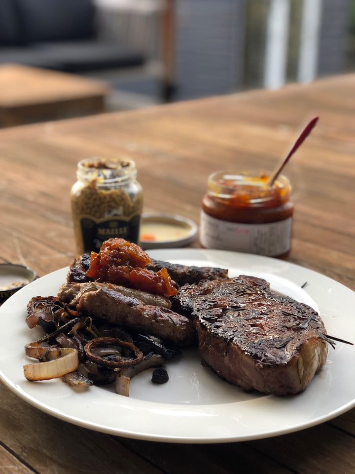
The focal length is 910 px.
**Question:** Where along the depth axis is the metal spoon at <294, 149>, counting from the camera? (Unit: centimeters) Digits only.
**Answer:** 90.9

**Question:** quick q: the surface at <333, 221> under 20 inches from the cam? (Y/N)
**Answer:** N.

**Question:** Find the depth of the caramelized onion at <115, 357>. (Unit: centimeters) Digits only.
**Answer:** 68.4

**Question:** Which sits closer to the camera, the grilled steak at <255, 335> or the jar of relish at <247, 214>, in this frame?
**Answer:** grilled steak

